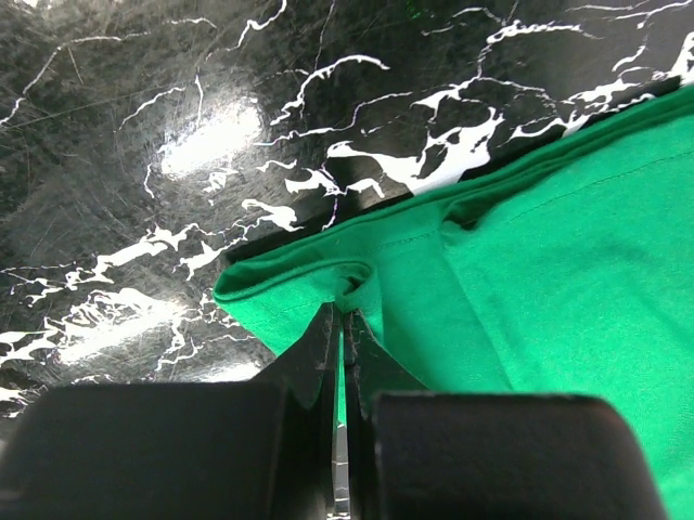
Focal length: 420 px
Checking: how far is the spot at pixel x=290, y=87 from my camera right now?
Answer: 12.9 centimeters.
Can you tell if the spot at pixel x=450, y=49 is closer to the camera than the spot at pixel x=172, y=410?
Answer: No.
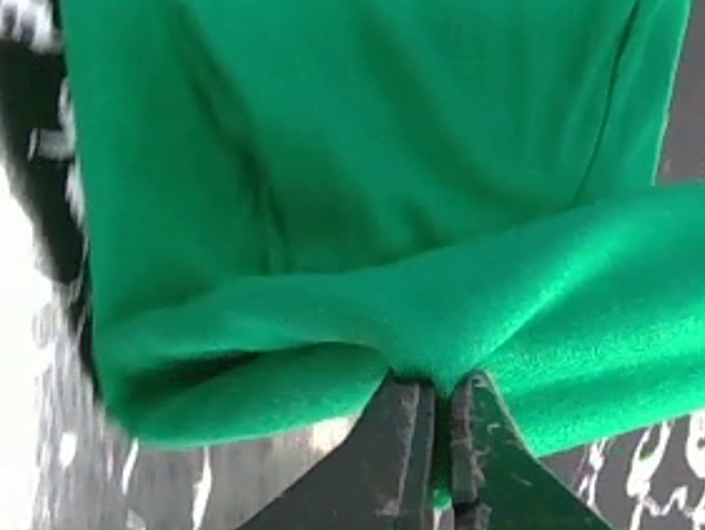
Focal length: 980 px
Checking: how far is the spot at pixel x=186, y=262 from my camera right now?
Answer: 28.0 centimeters.
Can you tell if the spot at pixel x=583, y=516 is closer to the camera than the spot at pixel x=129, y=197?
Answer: Yes.
